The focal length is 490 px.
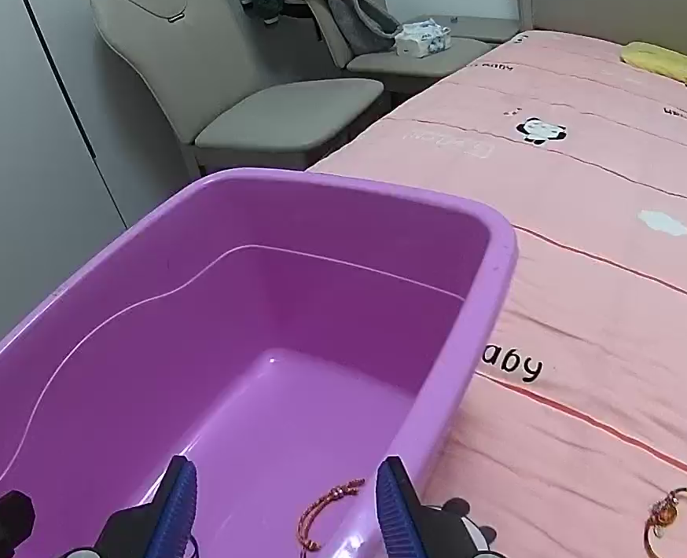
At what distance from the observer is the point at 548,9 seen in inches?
55.23

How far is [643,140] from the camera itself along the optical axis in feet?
2.519

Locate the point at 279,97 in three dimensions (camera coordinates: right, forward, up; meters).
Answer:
(-0.154, 1.194, 0.479)

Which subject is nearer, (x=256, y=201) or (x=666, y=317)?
(x=256, y=201)

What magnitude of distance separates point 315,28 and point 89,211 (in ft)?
3.641

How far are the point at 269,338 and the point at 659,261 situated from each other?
0.475 metres

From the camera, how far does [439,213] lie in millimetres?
296

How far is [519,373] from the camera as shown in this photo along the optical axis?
1.327 ft

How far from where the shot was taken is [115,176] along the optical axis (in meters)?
1.208

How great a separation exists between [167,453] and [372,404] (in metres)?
0.181

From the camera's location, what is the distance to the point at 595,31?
133.6 cm

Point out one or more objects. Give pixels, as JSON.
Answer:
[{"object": "red string bracelet", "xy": [673, 525]}]

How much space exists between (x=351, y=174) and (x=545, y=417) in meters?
0.480

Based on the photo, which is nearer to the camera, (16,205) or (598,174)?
(598,174)

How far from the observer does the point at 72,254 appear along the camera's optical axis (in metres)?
1.166

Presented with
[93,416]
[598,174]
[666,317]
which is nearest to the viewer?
[93,416]

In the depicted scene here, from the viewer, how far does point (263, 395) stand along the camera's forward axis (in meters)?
0.421

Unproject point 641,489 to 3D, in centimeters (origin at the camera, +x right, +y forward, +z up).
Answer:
(24.1, 30.1, -15.0)
